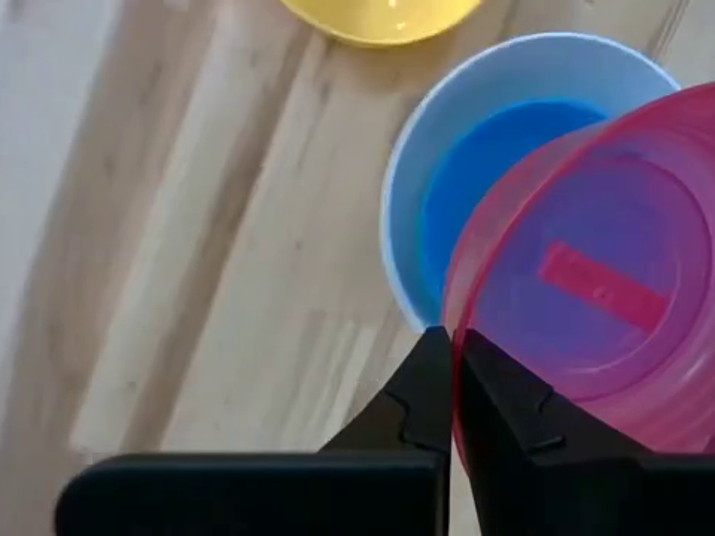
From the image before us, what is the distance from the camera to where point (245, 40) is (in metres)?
0.258

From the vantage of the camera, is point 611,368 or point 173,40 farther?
point 173,40

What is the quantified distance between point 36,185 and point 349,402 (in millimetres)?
198

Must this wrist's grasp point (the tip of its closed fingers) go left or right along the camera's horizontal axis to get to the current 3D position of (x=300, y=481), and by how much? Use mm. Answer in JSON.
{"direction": "left", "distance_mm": 25}

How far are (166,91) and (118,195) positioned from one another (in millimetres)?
59

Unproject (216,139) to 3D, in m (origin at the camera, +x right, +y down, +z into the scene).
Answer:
(-0.073, -0.068, 0.262)

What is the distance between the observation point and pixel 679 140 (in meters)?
0.115

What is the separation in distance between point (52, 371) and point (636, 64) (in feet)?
1.079

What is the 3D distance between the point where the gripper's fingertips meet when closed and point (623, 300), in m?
0.060

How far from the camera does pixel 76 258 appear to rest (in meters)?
0.261

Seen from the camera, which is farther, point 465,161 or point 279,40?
point 279,40

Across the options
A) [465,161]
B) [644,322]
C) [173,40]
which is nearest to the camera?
[644,322]

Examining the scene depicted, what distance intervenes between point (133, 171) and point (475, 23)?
202mm

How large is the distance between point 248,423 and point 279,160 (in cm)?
14.8

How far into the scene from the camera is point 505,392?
7.1 cm

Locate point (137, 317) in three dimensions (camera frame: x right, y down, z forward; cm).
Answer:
(-11.5, 2.7, 26.7)

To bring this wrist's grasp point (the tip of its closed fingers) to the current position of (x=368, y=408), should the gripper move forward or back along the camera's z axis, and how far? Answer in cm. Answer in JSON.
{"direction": "back", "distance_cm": 3.9}

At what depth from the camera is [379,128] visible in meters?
0.268

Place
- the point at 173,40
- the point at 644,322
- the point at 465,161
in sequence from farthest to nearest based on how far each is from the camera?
the point at 173,40, the point at 465,161, the point at 644,322

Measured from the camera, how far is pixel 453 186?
0.739 ft

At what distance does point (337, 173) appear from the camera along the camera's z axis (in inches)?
10.59

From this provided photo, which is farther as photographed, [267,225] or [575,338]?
[267,225]

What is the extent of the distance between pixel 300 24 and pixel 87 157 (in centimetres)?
12.9

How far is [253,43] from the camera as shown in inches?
10.19

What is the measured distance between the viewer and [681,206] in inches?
4.88

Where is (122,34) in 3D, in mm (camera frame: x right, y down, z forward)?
(-116, -117, 253)

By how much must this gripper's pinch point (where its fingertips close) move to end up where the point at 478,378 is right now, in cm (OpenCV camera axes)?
(-0.1, -0.2, -3.1)
